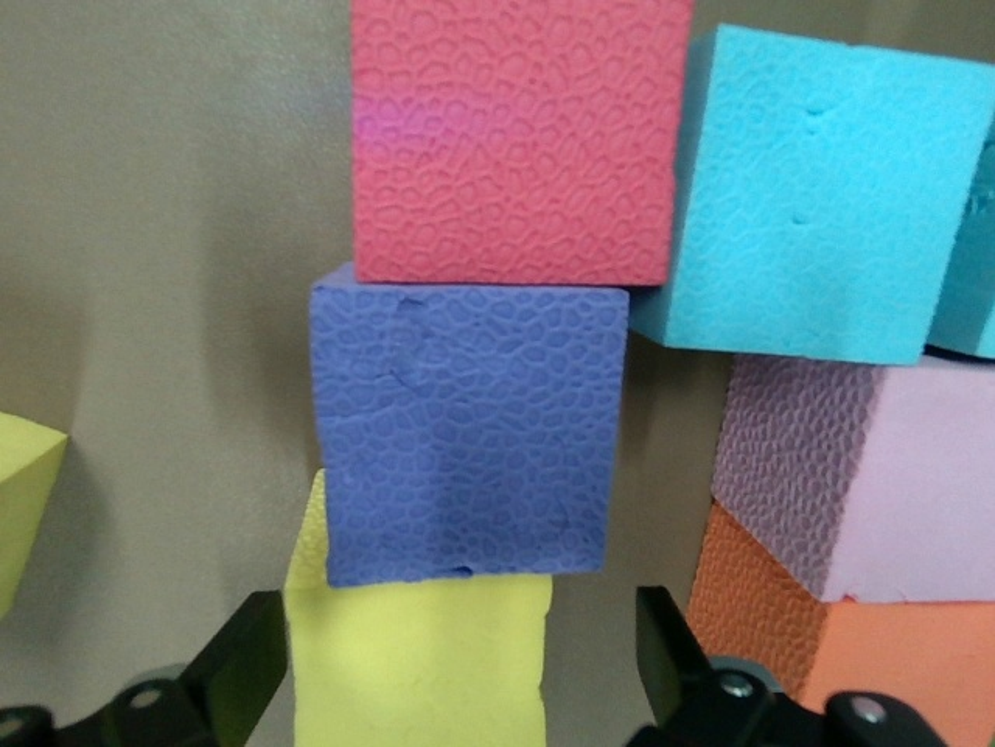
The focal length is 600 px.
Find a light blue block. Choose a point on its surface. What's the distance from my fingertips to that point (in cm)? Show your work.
Where the fingertips would meet: pixel (461, 595), depth ≈ 16.4 cm
Light blue block: pixel (827, 159), depth ≈ 11.1 cm
Ahead = object depth - fingertip depth = 11.1 - 16.4 = -5.3 cm
Right of the fingertips ≈ 7.1 cm
Down from the fingertips ≈ -10.0 cm
Distance = √(ahead² + right² + down²) = √((-5.3)² + 7.1² + (-10.0)²) = 13.4 cm
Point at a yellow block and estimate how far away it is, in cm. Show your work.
Pixel: (432, 662)
Opposite edges: (286, 609), (548, 609)
Apparent size = 548 - 286 = 262 px
Physical size ≈ 5.4 cm
Depth = focal length · physical size / apparent size = 600 · 5.4 / 262 = 12.4 cm
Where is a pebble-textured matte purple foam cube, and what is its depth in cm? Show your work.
Pixel: (468, 397)
Opposite edges: (317, 425), (616, 425)
Apparent size = 616 - 317 = 299 px
Physical size ≈ 5.5 cm
Depth = focal length · physical size / apparent size = 600 · 5.5 / 299 = 11.0 cm
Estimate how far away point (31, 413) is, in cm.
16.1
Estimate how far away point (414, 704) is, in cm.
12.8
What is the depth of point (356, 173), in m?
0.10
